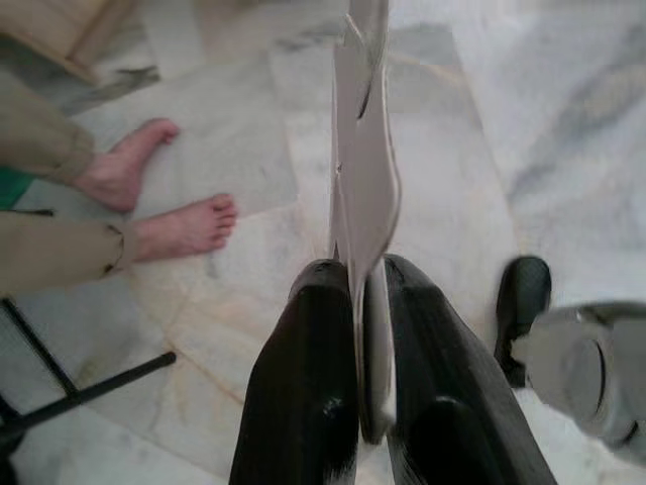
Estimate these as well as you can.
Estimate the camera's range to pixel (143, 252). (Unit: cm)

Around 70.7 centimetres.

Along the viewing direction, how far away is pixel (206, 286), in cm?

Its depth is about 74.0 centimetres.

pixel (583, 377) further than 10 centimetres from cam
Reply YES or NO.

YES

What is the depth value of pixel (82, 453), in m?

0.786 metres or so.

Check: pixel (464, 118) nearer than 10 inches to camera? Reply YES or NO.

NO

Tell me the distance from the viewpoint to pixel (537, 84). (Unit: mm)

It's 661 millimetres away.

